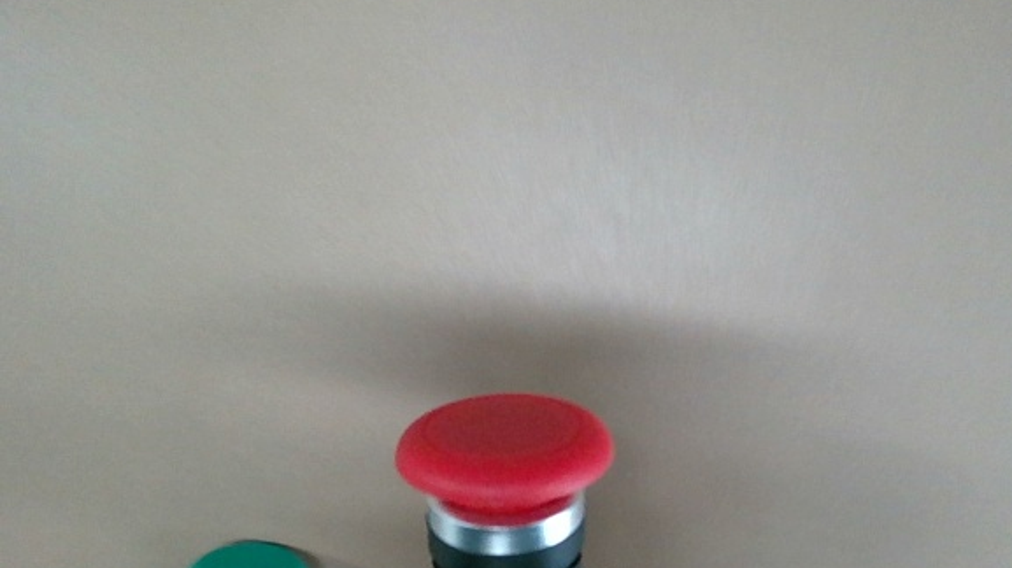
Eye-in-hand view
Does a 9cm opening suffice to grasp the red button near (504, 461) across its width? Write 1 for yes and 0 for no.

1

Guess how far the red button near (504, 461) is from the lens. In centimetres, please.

About 11.8cm.

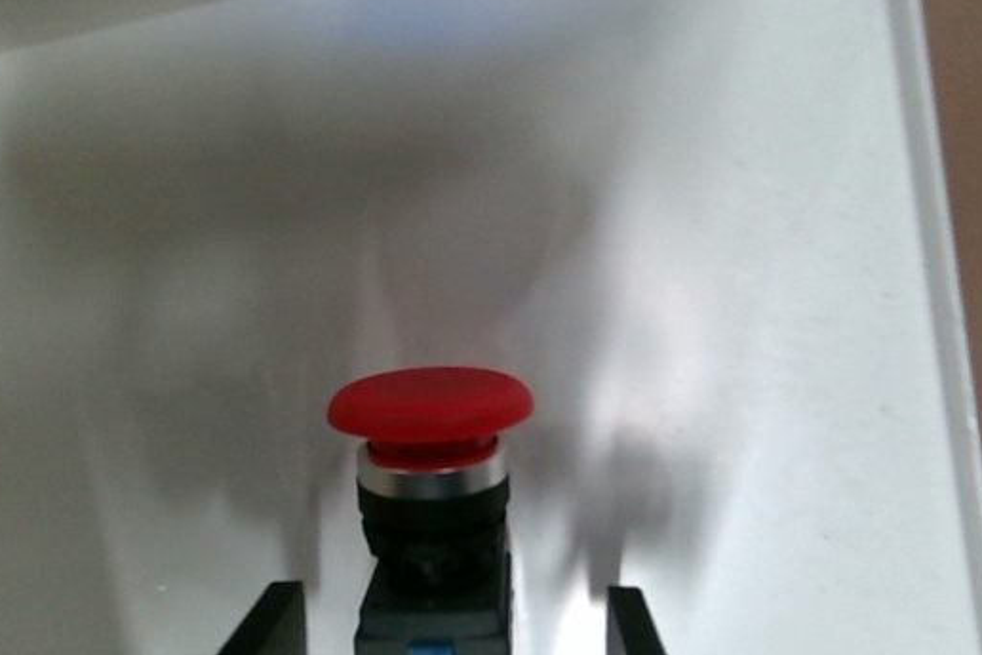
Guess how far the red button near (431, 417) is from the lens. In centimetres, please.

About 13.5cm.

